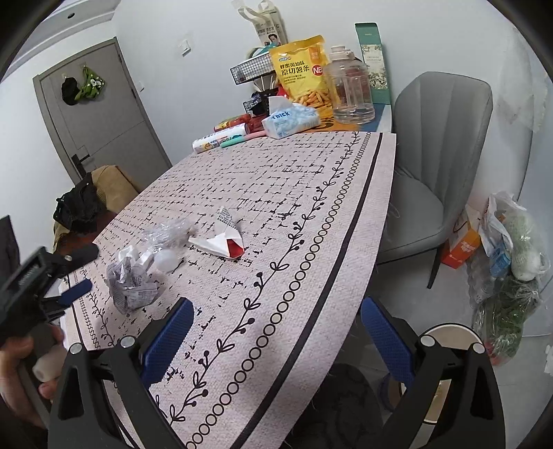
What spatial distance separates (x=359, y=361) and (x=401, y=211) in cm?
60.3

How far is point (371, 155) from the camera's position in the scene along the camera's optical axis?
0.335 m

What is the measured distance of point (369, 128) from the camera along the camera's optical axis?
1.453ft

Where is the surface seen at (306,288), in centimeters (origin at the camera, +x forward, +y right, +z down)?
(18.6, 2.6, 4.7)

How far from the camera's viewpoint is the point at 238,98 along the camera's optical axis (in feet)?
3.351

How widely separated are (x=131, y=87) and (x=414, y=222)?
2.289m

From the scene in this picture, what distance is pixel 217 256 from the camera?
251 millimetres

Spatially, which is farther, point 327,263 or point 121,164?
point 121,164

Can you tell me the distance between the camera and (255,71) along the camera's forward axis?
2.356 ft

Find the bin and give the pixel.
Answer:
(449,334)

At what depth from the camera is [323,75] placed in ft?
1.671

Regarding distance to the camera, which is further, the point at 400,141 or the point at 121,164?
the point at 121,164

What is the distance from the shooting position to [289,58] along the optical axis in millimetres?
511

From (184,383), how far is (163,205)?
1.289 feet

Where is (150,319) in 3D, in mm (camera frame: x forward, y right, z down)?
(203, -147, 97)

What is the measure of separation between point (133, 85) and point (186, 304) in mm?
2204

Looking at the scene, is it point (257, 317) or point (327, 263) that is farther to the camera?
point (327, 263)

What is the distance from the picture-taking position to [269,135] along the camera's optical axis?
21.53 inches
